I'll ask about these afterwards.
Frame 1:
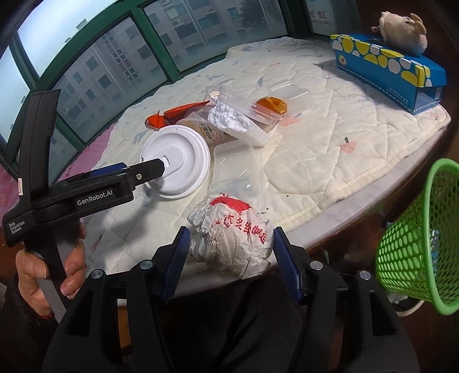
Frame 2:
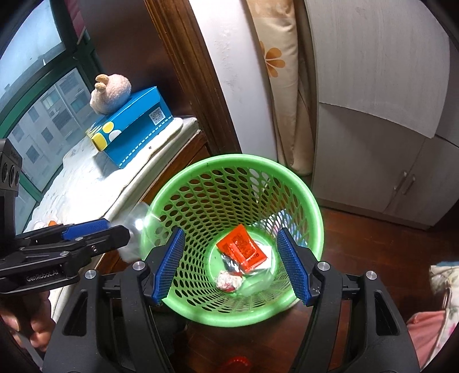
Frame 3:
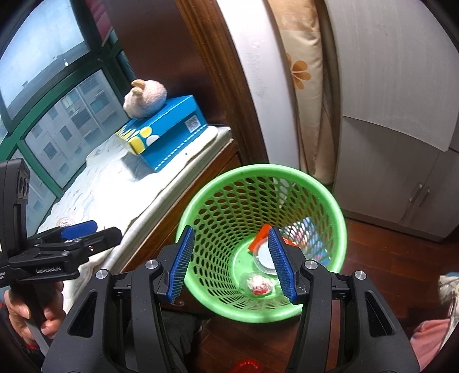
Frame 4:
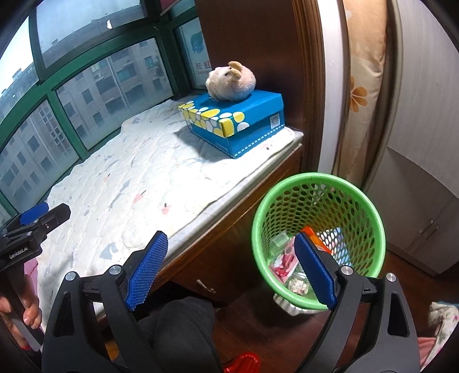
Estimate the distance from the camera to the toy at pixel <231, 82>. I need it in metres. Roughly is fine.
0.29 metres.

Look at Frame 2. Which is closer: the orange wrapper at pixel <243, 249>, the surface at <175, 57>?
The surface at <175, 57>.

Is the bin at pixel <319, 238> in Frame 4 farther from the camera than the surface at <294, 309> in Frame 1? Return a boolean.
True

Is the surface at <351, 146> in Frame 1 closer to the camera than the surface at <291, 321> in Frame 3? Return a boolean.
True

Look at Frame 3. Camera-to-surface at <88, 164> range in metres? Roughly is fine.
0.65 metres.

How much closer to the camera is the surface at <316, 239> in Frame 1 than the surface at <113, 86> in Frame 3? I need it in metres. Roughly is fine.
0.54 metres.

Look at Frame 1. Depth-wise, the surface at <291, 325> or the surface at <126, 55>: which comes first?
The surface at <291, 325>.

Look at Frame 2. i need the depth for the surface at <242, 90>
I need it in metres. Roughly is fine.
0.46 metres.

